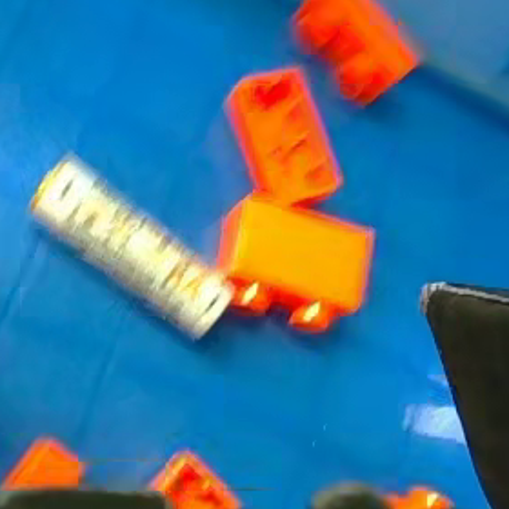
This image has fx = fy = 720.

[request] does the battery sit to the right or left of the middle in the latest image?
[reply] left
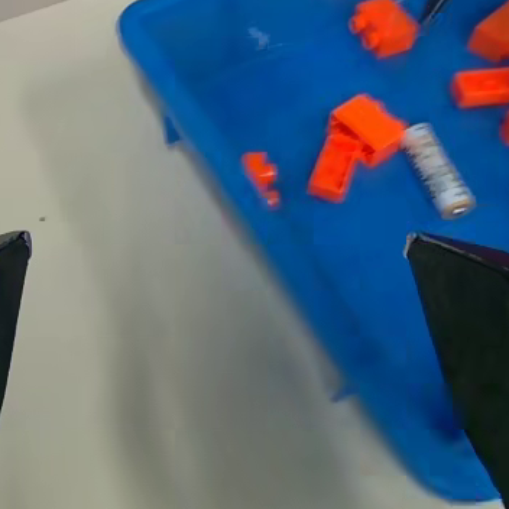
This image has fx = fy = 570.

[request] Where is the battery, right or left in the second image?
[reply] right
